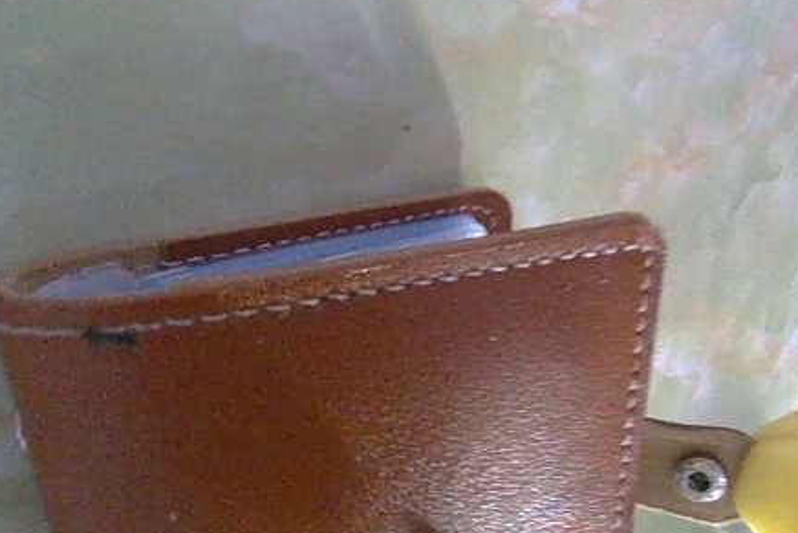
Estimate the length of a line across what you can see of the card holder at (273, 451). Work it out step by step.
Real span ≈ 7.6 cm
Edges: (43, 497), (648, 359)
Apparent span = √((648 - 43)² + (497 - 359)²) = 621 px
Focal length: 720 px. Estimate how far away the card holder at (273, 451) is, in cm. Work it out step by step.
Depth = focal length · real span / apparent span = 720 · 7.6 / 621 = 8.8 cm
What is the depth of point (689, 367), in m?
0.202
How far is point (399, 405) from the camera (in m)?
0.087
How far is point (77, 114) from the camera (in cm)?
7.8
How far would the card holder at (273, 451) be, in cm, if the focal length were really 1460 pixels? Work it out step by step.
Depth = focal length · real span / apparent span = 1460 · 7.6 / 621 = 17.9 cm
